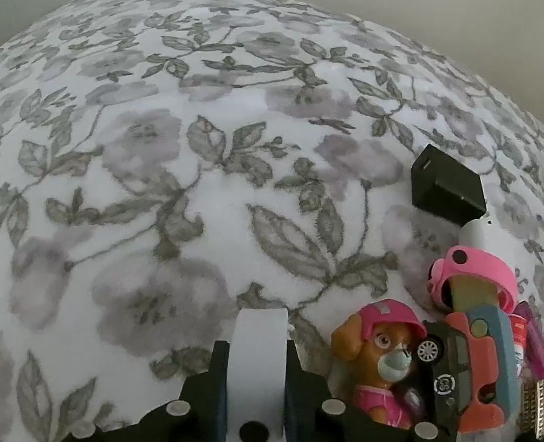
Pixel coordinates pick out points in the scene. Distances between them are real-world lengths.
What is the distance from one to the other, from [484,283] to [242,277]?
0.135m

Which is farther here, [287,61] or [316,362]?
[287,61]

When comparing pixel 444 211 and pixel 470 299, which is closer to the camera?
pixel 470 299

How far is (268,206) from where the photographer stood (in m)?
0.182

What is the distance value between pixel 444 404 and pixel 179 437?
11.7 cm

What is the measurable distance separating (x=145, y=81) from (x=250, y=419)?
27.3 cm

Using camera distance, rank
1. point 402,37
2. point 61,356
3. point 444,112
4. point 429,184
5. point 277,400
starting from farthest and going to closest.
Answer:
point 402,37
point 444,112
point 429,184
point 61,356
point 277,400

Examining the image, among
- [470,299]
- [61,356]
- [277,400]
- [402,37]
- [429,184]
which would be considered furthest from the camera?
[402,37]

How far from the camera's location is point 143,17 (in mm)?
334

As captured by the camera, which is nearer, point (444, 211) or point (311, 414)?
point (311, 414)

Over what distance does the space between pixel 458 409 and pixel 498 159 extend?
26.2cm

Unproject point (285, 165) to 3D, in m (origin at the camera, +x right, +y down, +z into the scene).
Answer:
(0.009, -0.037, 0.201)

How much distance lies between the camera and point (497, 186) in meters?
0.231

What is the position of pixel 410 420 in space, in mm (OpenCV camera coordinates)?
(66, 87, 107)

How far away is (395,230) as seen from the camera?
0.186 meters

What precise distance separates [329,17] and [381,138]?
10.59 inches

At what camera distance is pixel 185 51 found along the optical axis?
277mm

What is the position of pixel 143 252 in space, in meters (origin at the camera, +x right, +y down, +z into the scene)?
(-0.070, 0.016, 0.157)

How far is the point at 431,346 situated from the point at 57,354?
0.189 m

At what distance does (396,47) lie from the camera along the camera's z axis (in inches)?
13.64

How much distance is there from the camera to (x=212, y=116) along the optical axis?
8.61 inches

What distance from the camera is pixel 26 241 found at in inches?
5.95

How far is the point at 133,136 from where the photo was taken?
20.3 cm
